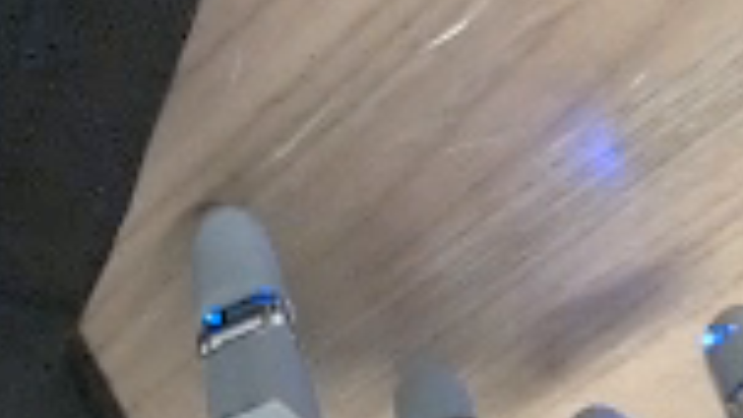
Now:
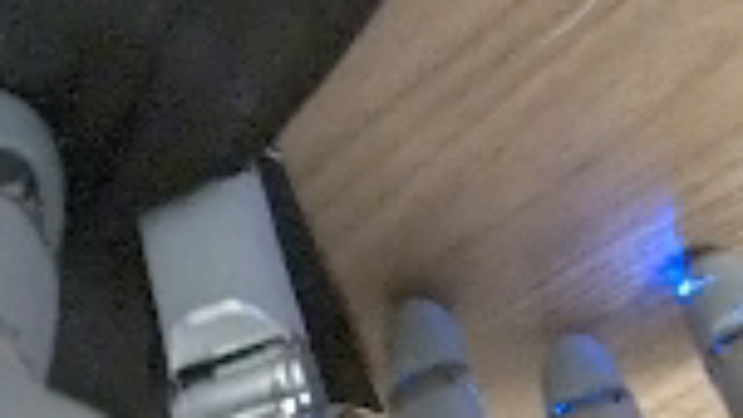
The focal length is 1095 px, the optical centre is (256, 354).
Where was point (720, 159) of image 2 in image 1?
[428, 243]
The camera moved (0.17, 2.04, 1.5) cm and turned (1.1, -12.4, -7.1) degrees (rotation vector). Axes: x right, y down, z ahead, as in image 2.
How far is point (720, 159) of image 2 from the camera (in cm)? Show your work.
In image 1: (428, 243)
Lens distortion: small, but non-square pixels can throw off triangulation
Estimated depth: about 17.6 cm
